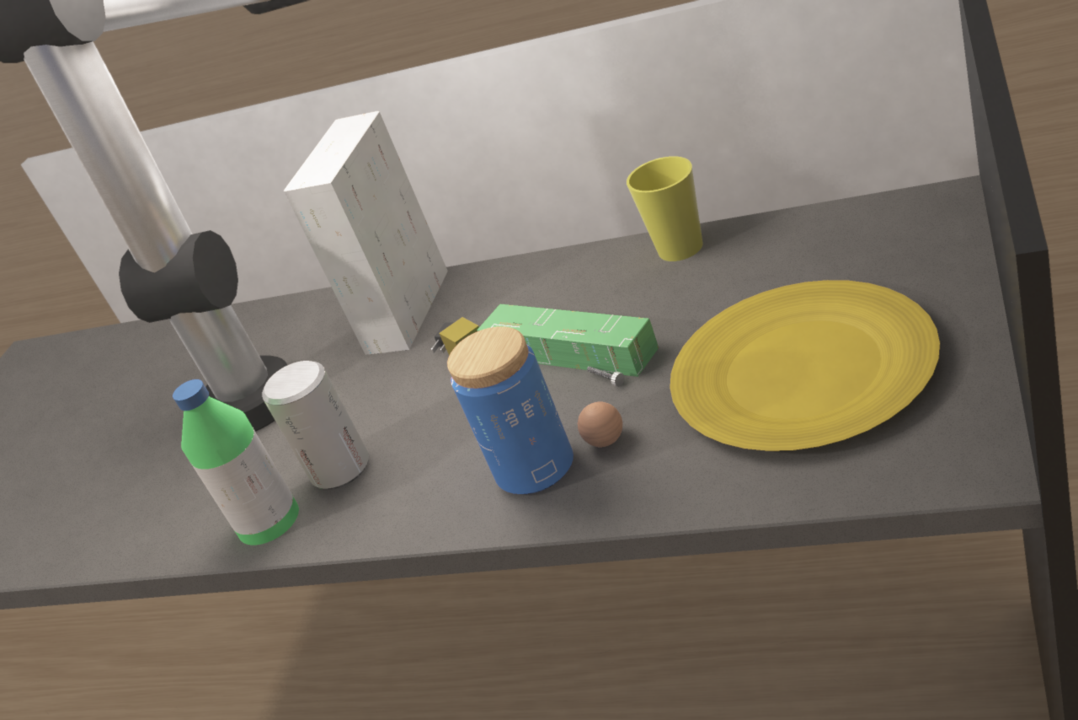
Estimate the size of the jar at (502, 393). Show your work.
True size: about 15.9 cm
Edges: (478, 331), (541, 490)
Size in pixels = sqrt((541 - 478)^2 + (490 - 331)^2) = 171 px
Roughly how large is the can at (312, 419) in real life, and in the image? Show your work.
True size: about 13.3 cm
Edges: (284, 368), (348, 483)
Size in pixels = sqrt((348 - 284)^2 + (483 - 368)^2) = 132 px
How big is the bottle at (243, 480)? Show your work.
True size: about 18.1 cm
Edges: (183, 383), (278, 535)
Size in pixels = sqrt((278 - 183)^2 + (535 - 383)^2) = 179 px
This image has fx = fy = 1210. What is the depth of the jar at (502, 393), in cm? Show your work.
Depth = focal length * true size / size in pixels = 1210 * 15.9 / 171 = 112.5 cm
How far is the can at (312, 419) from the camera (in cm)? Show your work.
Depth = focal length * true size / size in pixels = 1210 * 13.3 / 132 = 121.9 cm
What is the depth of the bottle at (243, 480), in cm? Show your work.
Depth = focal length * true size / size in pixels = 1210 * 18.1 / 179 = 122.4 cm
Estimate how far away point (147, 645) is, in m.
2.253
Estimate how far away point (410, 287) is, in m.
1.414
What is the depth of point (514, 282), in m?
1.443
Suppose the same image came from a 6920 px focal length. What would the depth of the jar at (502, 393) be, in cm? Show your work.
Depth = focal length * true size / size in pixels = 6920 * 15.9 / 171 = 643.4 cm
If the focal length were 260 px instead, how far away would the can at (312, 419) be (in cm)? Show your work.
Depth = focal length * true size / size in pixels = 260 * 13.3 / 132 = 26.2 cm
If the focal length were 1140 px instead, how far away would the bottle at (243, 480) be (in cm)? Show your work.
Depth = focal length * true size / size in pixels = 1140 * 18.1 / 179 = 115.3 cm
